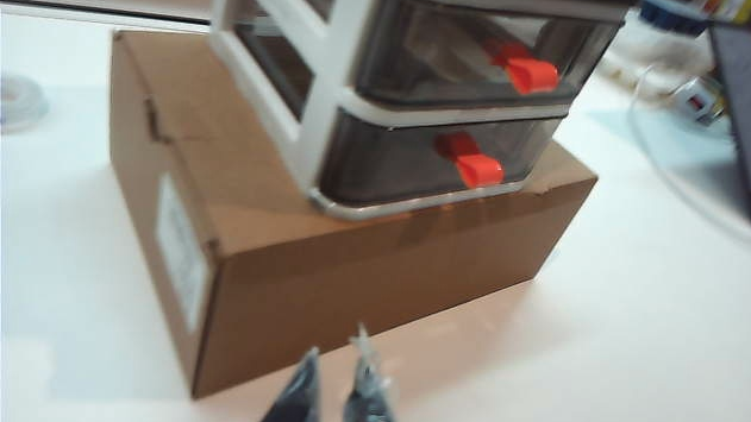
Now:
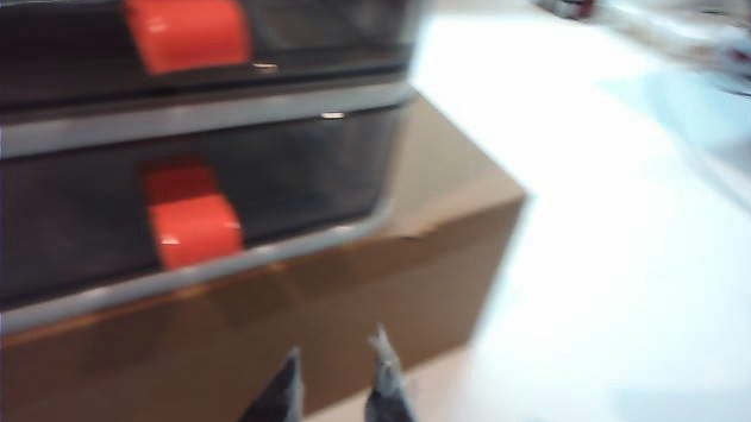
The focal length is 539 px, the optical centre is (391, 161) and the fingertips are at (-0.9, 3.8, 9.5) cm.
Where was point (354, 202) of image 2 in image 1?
[517, 168]
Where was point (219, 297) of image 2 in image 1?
[456, 213]
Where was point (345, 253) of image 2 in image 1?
[509, 198]
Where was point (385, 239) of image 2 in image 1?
[527, 193]
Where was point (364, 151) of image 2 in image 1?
[520, 140]
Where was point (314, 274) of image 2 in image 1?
[493, 208]
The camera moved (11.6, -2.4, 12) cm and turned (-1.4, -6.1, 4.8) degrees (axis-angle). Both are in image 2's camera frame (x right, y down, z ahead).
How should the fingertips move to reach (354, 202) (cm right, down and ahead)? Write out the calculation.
In image 1: (517, 168)
Lens distortion: small
Without the rotation = (517, 168) rotated by (1.4, 6.1, -4.8) degrees = (579, 141)
Disparity in x = 579 − 354 = 225 px
Pixels from centre = 579 − 391 = 188 px
Depth = (focal length × move right − pixels from centre × move ahead) ÷ disparity = (539 × 11.6 − 188 × 12) ÷ 225 = (6252.4 − 2256) ÷ 225 = 3996.4 ÷ 225 = 17.8 cm
Right of the camera = (x − centre x) × depth ÷ focal length = (354 − 391) × 17.8 ÷ 539 = -1.2 cm
Down from the camera = (y − centre y) × depth ÷ focal length = (202 − 161) × 17.8 ÷ 539 = 1.4 cm
Offset = (right, down, depth) − fingertips = (-1.2, 1.4, 17.8) − (-0.9, 3.8, 9.5) = (-0.3, -2.4, 8.3) cm
Between the fingers? no
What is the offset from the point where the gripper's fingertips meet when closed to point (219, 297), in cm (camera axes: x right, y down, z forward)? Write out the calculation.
In image 1: (456, 213)
Lens distortion: small
Without the rotation = (456, 213) rotated by (1.4, 6.1, -4.8) degrees = (519, 192)
Disparity in x = 519 − 219 = 300 px
Pixels from centre = 519 − 391 = 128 px
Depth = (focal length × move right − pixels from centre × move ahead) ÷ disparity = (539 × 11.6 − 128 × 12) ÷ 300 = (6252.4 − 1536) ÷ 300 = 4716.4 ÷ 300 = 15.7 cm
Right of the camera = (x − centre x) × depth ÷ focal length = (219 − 391) × 15.7 ÷ 539 = -5.0 cm
Down from the camera = (y − centre y) × depth ÷ focal length = (297 − 161) × 15.7 ÷ 539 = 4.0 cm
Offset = (right, down, depth) − fingertips = (-5.0, 4.0, 15.7) − (-0.9, 3.8, 9.5) = (-4.1, 0.2, 6.2) cm
Between the fingers? no
